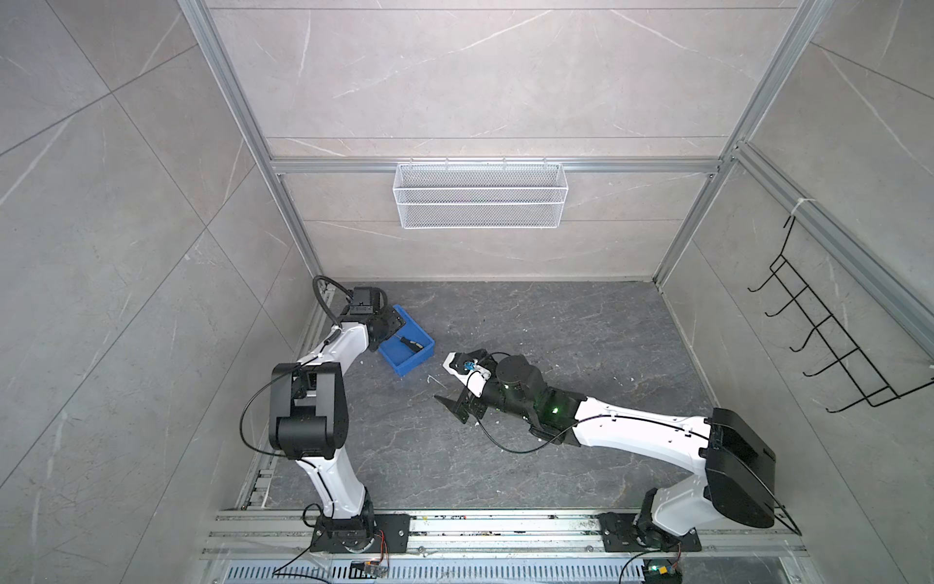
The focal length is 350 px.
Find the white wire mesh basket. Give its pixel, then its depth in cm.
(420, 201), 102.6 cm
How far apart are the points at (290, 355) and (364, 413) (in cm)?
35.1
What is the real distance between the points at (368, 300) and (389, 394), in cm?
31.3
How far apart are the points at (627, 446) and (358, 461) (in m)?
0.63
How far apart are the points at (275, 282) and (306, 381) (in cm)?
58.8
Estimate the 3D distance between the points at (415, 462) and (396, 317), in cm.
35.6
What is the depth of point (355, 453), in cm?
86.9
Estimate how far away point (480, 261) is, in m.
1.21
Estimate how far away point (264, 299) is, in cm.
94.7
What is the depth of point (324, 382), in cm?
50.5
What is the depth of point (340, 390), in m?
0.53
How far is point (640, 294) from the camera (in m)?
1.20
